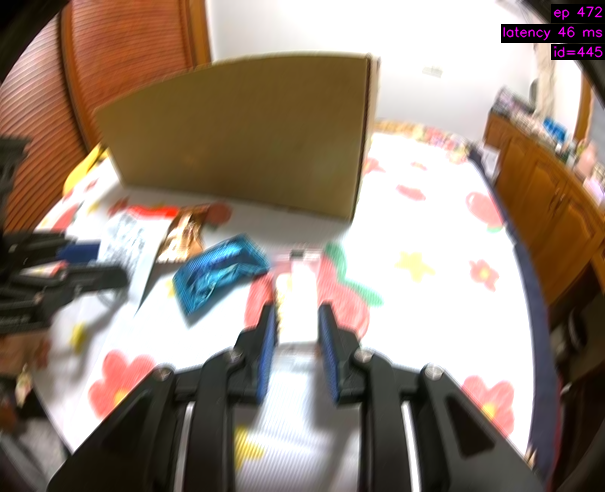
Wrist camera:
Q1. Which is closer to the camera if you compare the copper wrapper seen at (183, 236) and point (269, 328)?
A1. Point (269, 328)

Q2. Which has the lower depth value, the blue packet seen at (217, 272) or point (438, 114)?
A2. The blue packet seen at (217, 272)

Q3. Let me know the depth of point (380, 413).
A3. 0.050 m

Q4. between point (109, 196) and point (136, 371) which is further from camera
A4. Point (109, 196)

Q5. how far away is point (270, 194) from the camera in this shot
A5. 0.184 m

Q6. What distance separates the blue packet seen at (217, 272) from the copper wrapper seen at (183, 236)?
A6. 0.044 m

